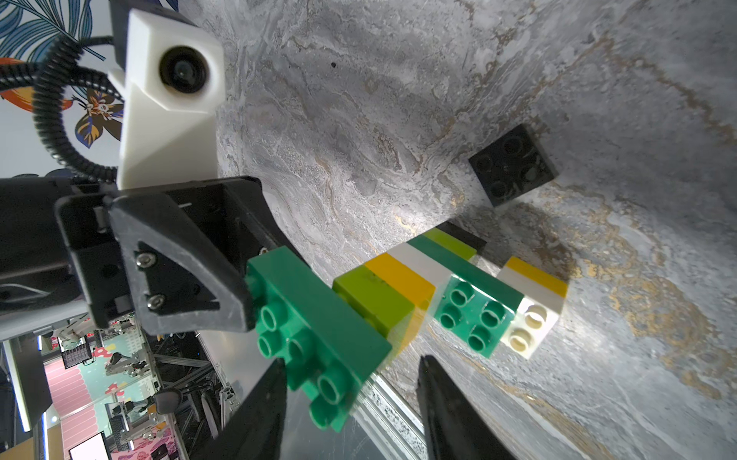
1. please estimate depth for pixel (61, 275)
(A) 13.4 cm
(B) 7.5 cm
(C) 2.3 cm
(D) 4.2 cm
A
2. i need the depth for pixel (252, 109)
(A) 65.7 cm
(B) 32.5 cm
B
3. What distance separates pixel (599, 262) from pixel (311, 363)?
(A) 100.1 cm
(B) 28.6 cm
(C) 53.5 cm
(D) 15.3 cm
D
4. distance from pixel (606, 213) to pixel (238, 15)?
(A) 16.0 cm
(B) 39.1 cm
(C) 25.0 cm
B
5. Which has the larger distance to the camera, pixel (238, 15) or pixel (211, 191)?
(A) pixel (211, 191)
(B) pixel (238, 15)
B
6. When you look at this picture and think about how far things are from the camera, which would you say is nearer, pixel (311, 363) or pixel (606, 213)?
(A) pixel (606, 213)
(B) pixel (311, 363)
B
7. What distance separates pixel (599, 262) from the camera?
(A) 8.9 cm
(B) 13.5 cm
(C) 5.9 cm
B
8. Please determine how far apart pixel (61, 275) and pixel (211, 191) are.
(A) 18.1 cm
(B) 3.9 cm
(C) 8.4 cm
C
